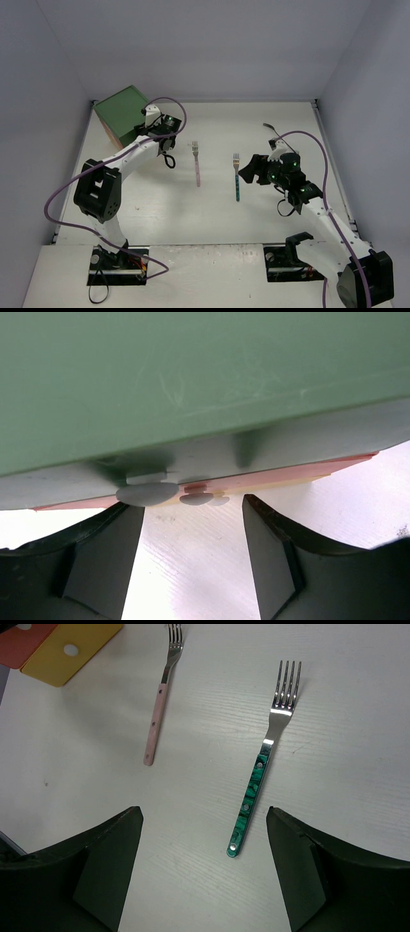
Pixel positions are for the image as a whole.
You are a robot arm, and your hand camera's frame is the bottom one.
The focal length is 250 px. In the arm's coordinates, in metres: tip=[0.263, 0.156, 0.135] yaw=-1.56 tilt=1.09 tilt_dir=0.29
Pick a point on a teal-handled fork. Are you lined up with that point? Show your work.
Teal-handled fork: pixel (259, 768)
Spot straight below the gripper: (265, 815)
Gap right in the image ≈ -0.001 m
Gap up in the image ≈ 0.048 m
Image right, in the arm's axes = (cos(yaw), sin(yaw)) = (cos(-1.56), sin(-1.56)) = (0.011, -1.000)
Image up, in the arm's axes = (-sin(yaw), cos(yaw)) = (1.000, 0.011)
Move = gap right * image right + gap up * image up = -0.001 * (0.011, -1.000) + 0.048 * (1.000, 0.011) = (0.048, 0.002) m
Goal = tip + move = (0.263, 0.156) + (0.048, 0.002) = (0.311, 0.158) m
Distance to move = sqrt(0.048^2 + 0.002^2) = 0.048 m
Lined up (within 0.02 m)? 0.048 >= 0.02, so no
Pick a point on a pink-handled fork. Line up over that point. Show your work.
Pink-handled fork: pixel (158, 710)
Spot straight below the gripper: (265, 815)
Gap right in the image ≈ -0.139 m
Gap up in the image ≈ 0.143 m
Image right, in the arm's axes = (cos(yaw), sin(yaw)) = (cos(-1.56), sin(-1.56)) = (0.011, -1.000)
Image up, in the arm's axes = (-sin(yaw), cos(yaw)) = (1.000, 0.011)
Move = gap right * image right + gap up * image up = -0.139 * (0.011, -1.000) + 0.143 * (1.000, 0.011) = (0.141, 0.141) m
Goal = tip + move = (0.263, 0.156) + (0.141, 0.141) = (0.404, 0.297) m
Distance to move = sqrt(0.141^2 + 0.141^2) = 0.199 m
Already lined up (within 0.02 m)? 0.199 >= 0.02, so no
